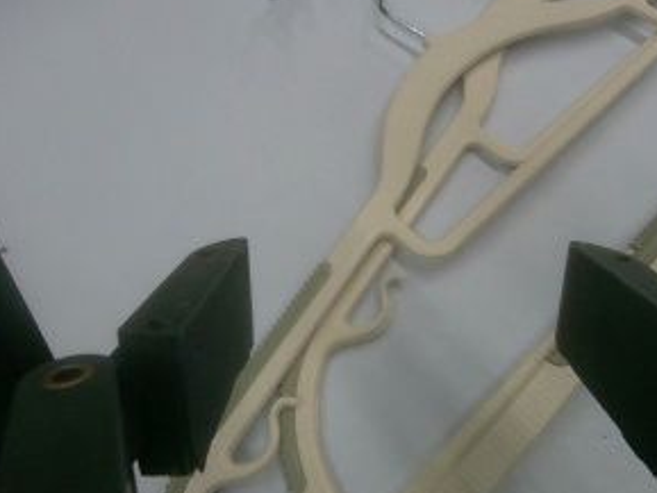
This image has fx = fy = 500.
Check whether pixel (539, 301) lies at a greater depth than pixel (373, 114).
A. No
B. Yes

A.

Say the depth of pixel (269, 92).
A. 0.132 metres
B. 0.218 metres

B.

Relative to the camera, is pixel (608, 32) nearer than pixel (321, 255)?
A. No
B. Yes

A.

